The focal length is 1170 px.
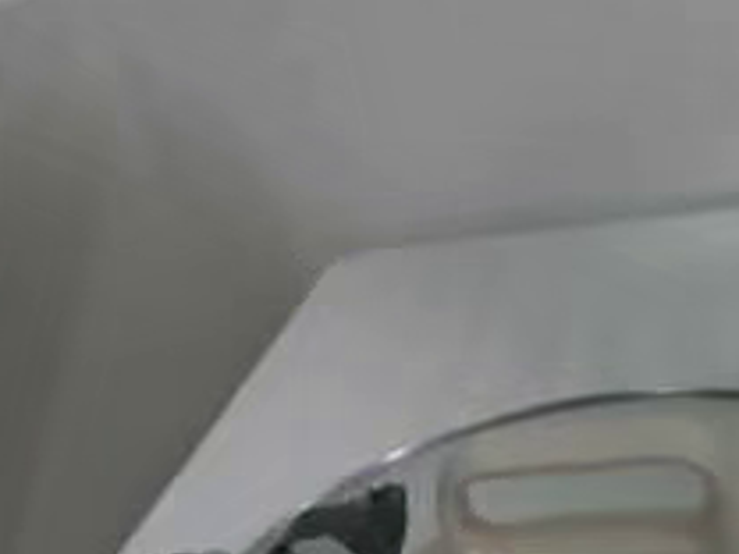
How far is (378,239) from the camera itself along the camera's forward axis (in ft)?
2.467

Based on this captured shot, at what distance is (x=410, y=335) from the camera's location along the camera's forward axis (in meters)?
0.604

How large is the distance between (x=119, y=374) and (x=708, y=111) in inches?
17.19

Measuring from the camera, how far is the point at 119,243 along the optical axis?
31.54 inches

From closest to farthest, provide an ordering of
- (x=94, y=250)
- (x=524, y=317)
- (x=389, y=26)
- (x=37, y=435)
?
(x=524, y=317)
(x=389, y=26)
(x=94, y=250)
(x=37, y=435)

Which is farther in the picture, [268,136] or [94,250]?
[94,250]

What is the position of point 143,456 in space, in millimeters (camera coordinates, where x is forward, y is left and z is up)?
(862, 152, -124)

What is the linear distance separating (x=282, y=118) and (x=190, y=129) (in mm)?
61

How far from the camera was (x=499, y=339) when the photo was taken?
57.6 centimetres

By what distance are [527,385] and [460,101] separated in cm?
23.8

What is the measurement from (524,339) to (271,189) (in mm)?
248

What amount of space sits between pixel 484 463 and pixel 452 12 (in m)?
0.404

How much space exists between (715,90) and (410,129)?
0.612ft

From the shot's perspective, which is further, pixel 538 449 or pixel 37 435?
pixel 37 435

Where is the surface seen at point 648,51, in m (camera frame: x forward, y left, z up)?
(0.662, -0.163, 0.132)

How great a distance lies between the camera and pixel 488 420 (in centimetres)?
50.5

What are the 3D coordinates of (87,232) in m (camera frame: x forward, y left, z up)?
(0.805, 0.179, 0.030)

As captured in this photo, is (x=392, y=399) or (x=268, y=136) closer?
(x=392, y=399)

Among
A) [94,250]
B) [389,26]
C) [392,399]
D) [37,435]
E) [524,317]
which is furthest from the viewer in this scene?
[37,435]

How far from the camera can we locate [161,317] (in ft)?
2.676

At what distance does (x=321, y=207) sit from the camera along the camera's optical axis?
0.755 meters

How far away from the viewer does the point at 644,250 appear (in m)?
0.644

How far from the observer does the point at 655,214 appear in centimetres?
68.8
